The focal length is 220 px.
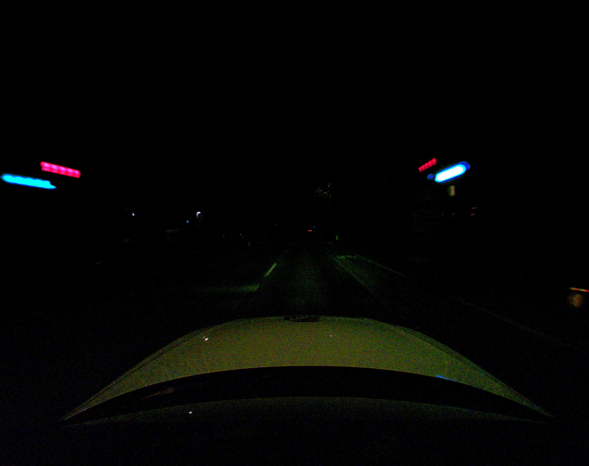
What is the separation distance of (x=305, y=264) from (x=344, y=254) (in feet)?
10.1

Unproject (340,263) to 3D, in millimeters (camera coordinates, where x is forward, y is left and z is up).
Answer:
(9469, -1801, -1352)

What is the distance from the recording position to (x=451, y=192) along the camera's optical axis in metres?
27.2

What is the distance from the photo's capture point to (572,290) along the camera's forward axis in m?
3.97

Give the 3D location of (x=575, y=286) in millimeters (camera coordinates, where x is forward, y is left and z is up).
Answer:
(4249, -5340, -1037)

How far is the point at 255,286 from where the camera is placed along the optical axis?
6170mm

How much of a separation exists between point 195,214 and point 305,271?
168 feet

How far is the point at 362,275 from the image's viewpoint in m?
6.86

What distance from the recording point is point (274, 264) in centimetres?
1015

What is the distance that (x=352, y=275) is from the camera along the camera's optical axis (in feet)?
23.6

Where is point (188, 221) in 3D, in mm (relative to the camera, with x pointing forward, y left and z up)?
(48631, 24260, 2288)

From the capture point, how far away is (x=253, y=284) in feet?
20.8

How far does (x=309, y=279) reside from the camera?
6910 mm

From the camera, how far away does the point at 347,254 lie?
12510 mm

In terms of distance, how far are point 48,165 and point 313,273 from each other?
706 centimetres
